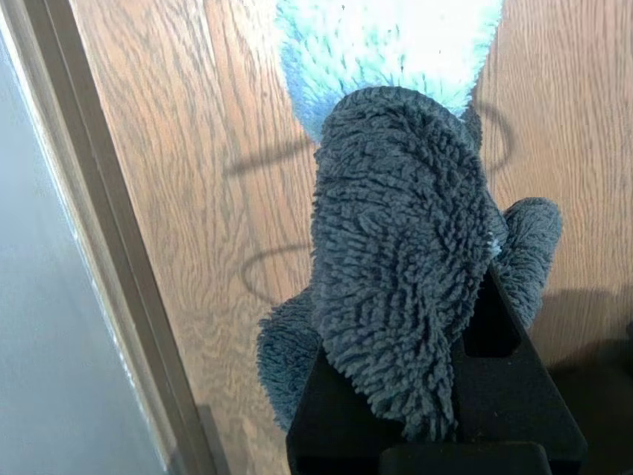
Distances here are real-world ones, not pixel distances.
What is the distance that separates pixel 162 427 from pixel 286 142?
0.37m

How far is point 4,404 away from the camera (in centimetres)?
40.7

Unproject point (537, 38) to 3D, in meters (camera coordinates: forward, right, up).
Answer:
(0.429, 0.205, 0.185)

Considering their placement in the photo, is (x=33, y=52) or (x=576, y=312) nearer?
(x=33, y=52)

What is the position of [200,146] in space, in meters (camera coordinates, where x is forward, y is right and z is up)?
(0.514, -0.117, 0.094)

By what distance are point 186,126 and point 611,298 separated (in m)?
0.51

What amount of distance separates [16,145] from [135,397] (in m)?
0.29

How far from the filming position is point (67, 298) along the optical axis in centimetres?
47.5

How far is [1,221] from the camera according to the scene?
40.9 cm

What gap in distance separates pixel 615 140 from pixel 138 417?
0.59m

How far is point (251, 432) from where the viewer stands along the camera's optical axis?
2.248 ft

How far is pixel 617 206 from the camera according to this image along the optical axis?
1.592 feet

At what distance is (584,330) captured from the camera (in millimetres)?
553

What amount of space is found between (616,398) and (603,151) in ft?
0.80

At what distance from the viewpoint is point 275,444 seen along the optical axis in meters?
0.69

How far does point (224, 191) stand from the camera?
20.96 inches

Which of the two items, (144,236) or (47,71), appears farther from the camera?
(144,236)

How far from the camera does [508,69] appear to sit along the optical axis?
17.48 inches

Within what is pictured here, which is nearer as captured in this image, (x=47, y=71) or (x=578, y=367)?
(x=47, y=71)

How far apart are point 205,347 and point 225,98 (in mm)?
309

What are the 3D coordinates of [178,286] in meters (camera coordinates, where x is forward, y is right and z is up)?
(0.590, -0.159, -0.058)
